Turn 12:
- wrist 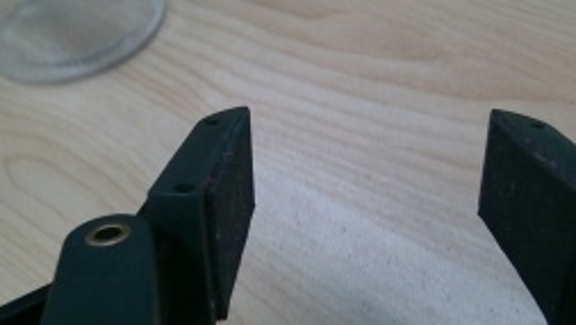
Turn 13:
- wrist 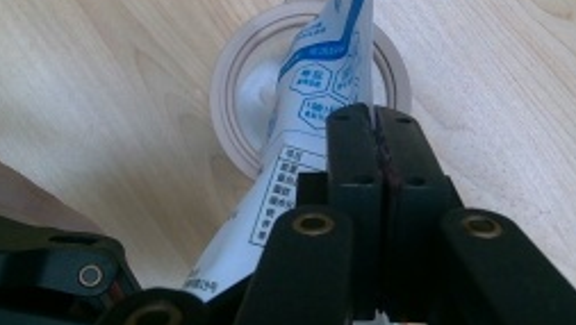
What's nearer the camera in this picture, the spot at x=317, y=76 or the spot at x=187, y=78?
spot at x=317, y=76

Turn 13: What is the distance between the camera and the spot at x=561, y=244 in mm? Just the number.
276

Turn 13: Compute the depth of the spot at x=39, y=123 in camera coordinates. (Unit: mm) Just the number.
283

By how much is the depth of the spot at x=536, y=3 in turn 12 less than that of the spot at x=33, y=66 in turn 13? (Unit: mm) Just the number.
80

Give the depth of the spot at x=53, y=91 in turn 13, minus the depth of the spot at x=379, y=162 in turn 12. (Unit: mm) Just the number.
123

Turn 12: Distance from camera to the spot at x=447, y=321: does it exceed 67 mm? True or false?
True

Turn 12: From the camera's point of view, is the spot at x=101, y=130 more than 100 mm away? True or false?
True

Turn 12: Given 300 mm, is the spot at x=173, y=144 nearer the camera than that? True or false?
True

